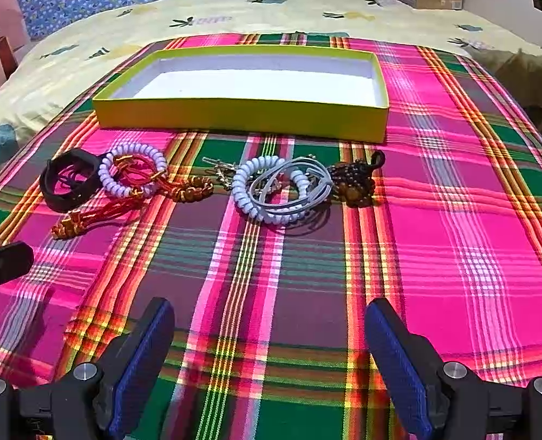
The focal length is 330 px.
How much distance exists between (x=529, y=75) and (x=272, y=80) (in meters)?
0.931

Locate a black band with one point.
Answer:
(69, 179)

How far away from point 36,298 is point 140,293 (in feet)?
0.248

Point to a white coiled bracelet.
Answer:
(133, 170)

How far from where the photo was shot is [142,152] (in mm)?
247

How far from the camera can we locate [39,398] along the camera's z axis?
63 mm

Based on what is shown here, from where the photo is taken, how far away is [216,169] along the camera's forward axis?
0.239m

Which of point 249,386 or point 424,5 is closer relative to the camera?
point 249,386

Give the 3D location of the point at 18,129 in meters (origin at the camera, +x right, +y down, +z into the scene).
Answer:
(-0.526, -0.189, 0.531)

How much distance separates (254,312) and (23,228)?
19.6cm

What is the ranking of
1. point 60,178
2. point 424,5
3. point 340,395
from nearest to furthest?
1. point 340,395
2. point 60,178
3. point 424,5

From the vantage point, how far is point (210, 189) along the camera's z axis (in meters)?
0.227

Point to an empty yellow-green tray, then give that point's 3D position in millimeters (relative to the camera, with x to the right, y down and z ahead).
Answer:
(236, 115), at (-28, -87, 268)

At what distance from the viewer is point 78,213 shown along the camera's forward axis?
209 mm

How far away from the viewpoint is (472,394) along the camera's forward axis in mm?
63

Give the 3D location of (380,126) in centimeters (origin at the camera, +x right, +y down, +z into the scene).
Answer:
(8.8, -7.5, 25.1)

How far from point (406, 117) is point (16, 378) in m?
0.374

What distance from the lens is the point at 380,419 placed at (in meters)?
0.121

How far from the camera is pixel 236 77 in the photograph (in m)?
0.366

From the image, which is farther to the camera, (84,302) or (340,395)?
(84,302)
